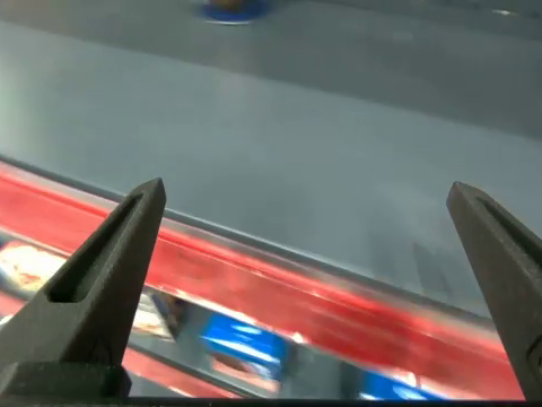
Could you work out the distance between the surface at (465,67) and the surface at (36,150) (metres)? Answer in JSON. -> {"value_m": 0.276}
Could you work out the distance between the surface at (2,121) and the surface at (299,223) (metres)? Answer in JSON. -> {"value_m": 0.191}
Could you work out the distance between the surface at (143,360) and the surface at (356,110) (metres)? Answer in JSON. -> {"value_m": 0.470}
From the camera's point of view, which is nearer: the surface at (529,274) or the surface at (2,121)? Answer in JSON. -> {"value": "surface at (529,274)"}
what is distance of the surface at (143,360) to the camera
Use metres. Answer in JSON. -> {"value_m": 0.523}
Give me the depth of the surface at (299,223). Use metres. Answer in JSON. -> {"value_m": 0.175}
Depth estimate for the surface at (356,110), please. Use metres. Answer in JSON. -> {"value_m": 0.223}
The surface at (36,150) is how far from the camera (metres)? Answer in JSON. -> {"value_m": 0.209}
